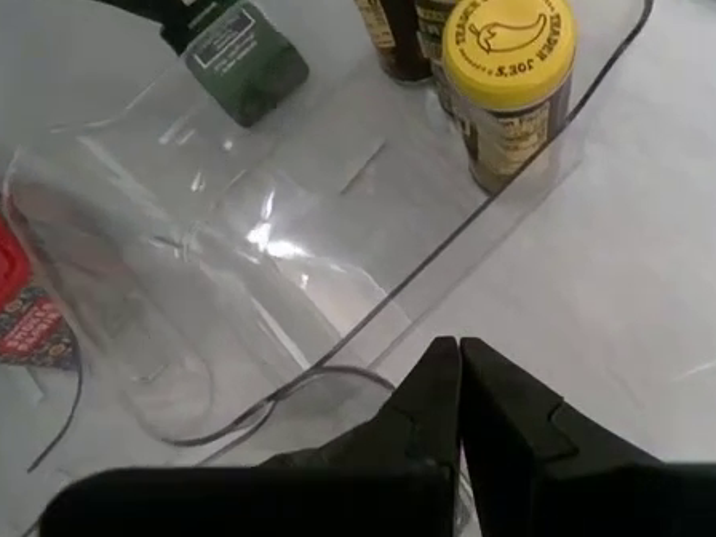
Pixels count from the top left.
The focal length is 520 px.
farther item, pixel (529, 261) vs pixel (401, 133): pixel (401, 133)
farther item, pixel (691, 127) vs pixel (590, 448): pixel (691, 127)
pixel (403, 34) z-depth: 269 millimetres
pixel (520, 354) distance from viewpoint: 264 millimetres
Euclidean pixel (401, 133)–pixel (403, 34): 64 millimetres
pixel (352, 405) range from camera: 284 millimetres
